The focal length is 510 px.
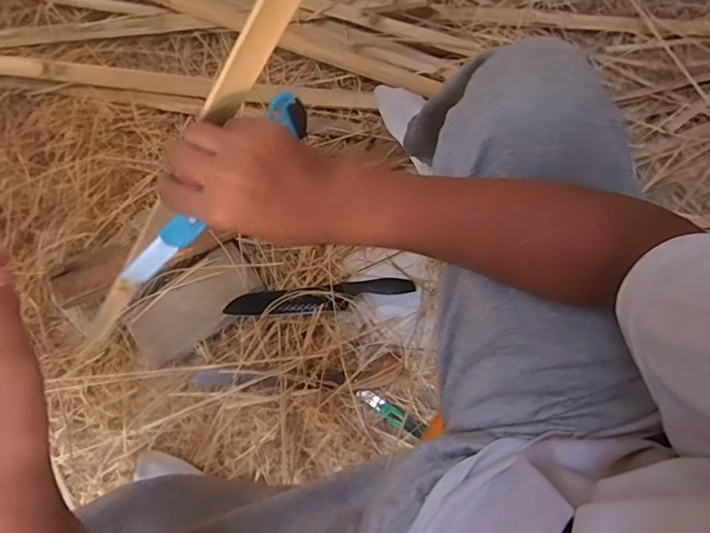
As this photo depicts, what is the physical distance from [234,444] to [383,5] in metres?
0.786

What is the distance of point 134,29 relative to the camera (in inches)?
35.52

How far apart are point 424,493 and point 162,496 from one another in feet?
0.771

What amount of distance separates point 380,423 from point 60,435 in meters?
0.479

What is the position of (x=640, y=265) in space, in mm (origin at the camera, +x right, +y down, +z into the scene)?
(181, -1, 325)

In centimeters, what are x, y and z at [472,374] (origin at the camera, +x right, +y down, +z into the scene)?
(10.8, 9.9, 47.0)

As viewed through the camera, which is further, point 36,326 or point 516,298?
point 36,326

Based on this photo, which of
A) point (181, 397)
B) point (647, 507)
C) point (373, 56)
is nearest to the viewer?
point (647, 507)

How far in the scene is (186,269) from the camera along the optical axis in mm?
814

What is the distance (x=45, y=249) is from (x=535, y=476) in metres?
0.810

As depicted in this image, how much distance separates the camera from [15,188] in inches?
33.01

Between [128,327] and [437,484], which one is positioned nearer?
[437,484]

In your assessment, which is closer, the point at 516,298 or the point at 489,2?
the point at 516,298

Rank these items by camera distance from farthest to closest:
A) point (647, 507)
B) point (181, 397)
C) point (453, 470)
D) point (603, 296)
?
point (181, 397)
point (453, 470)
point (603, 296)
point (647, 507)

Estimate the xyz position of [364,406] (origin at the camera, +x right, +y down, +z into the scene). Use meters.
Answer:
(0.014, 0.215, 0.789)

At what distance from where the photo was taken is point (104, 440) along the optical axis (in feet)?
2.552

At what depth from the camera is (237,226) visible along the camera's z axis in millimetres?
355

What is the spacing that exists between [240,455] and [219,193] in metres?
0.538

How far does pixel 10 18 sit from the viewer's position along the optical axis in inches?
36.83

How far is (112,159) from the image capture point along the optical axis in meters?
0.857

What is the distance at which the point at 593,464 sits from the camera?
0.377 m

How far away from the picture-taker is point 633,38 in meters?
0.888

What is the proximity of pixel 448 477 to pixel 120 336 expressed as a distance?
1.972ft
